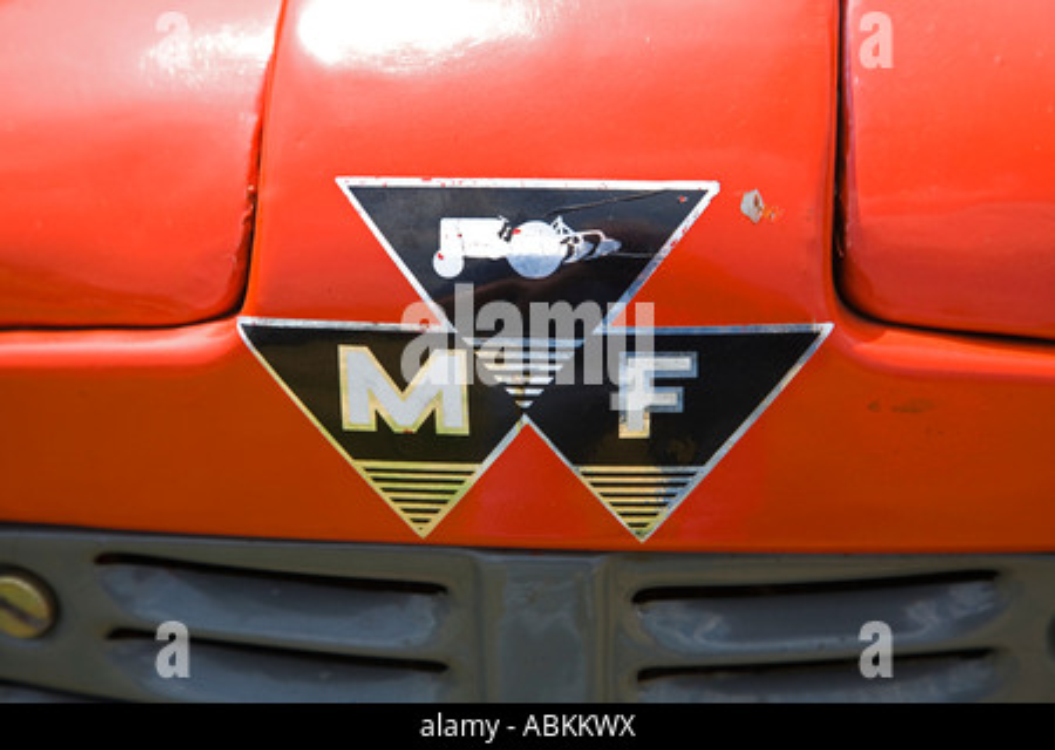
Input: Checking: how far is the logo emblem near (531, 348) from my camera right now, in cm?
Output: approx. 48.6 cm
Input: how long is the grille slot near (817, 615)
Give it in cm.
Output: approx. 10.4 cm
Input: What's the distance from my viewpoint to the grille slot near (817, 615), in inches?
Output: approx. 20.9 in
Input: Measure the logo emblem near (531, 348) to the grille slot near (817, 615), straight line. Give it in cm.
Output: approx. 12.1 cm
